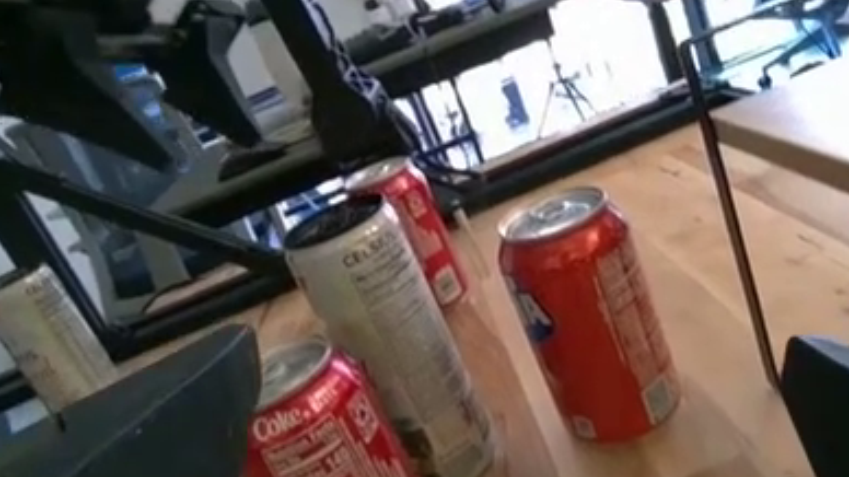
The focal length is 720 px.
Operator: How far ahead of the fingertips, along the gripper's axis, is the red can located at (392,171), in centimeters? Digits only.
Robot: 42.6
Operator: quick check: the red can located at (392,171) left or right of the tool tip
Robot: left
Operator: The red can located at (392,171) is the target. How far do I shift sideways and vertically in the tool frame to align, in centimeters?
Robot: left by 7.1, then down by 8.4
